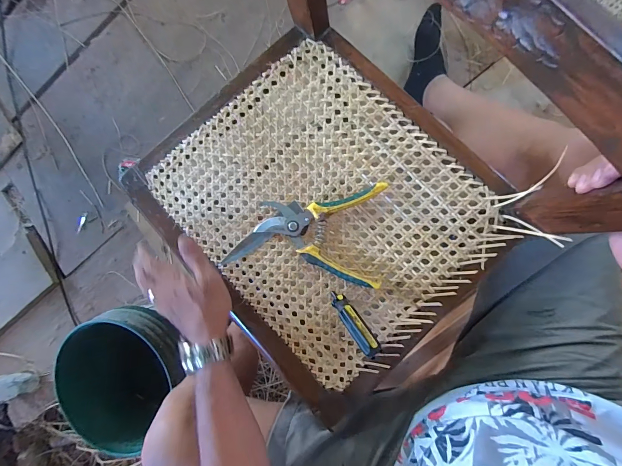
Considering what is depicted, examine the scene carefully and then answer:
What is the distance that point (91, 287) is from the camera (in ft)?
3.368

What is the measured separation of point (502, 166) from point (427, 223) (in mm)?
234

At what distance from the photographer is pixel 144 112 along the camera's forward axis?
0.970 m

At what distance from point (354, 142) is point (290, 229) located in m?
0.150

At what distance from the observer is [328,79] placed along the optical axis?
43.3 cm

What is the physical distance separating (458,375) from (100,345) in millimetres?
766

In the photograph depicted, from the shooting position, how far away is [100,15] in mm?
994

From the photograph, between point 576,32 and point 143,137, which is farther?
point 143,137

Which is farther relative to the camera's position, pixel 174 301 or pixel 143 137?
pixel 143 137

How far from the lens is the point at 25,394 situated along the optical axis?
41.13 inches

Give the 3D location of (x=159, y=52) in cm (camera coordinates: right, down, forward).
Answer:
(-47.3, -56.4, 96.2)

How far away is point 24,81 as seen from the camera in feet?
3.430

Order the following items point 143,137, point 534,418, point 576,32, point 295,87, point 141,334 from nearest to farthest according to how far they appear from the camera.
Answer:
point 576,32 < point 534,418 < point 295,87 < point 141,334 < point 143,137

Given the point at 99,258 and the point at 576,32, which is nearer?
the point at 576,32

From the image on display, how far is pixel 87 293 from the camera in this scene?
40.29 inches

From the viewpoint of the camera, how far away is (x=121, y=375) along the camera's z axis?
2.549ft

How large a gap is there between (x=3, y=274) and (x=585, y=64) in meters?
1.611

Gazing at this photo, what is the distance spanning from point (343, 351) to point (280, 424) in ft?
0.482

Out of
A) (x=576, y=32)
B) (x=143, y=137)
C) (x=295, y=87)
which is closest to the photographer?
(x=576, y=32)

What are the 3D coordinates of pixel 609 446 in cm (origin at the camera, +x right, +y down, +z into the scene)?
(28.0, 20.1, 28.9)

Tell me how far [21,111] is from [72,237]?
0.468 meters

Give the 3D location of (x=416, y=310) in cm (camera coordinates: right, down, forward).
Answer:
(14.1, 10.4, 41.1)

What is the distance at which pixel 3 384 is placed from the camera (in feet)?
3.280
